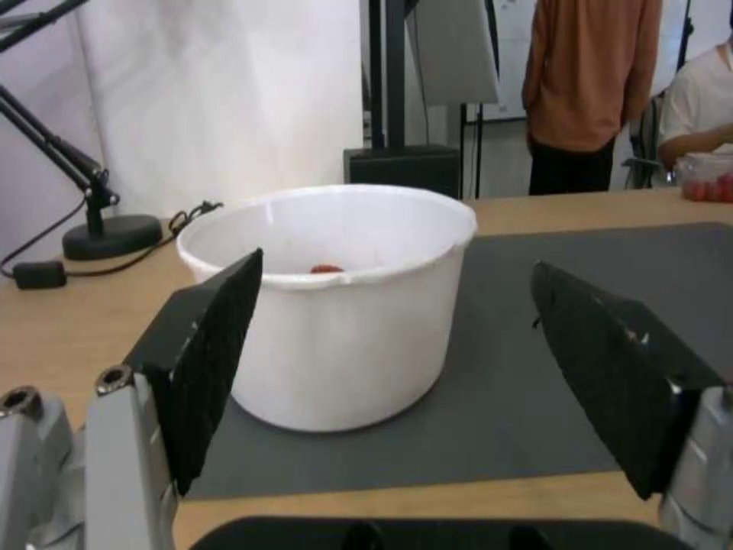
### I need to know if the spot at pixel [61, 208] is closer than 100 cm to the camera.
yes

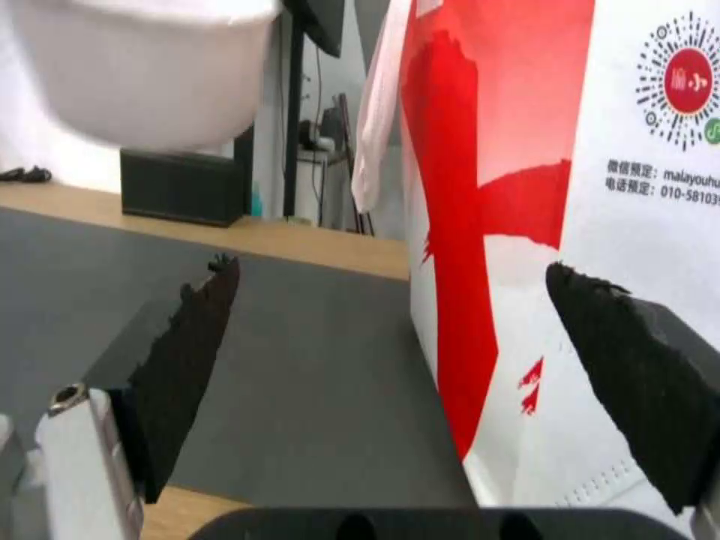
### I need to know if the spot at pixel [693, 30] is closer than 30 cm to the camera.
yes

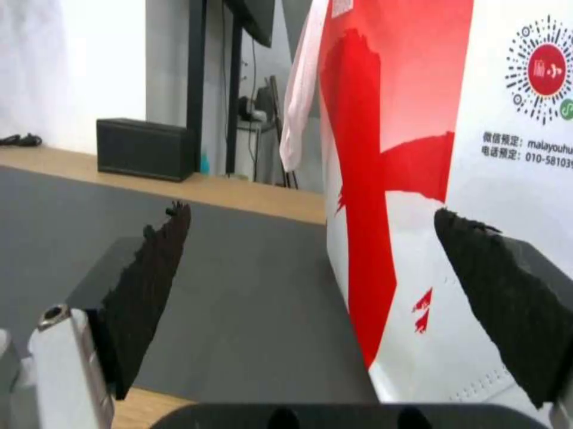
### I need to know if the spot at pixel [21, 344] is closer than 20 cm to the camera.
no

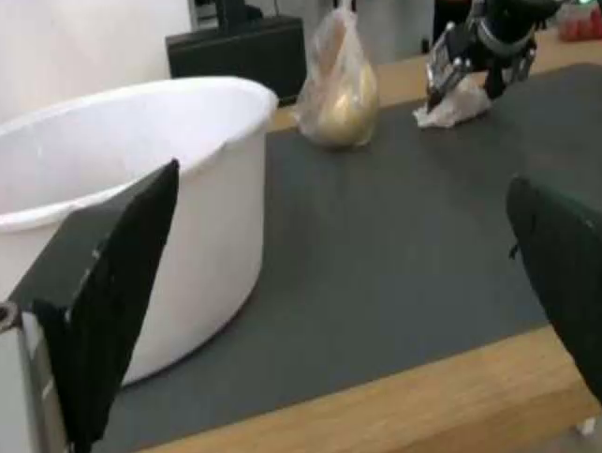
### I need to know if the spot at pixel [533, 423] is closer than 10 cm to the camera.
no

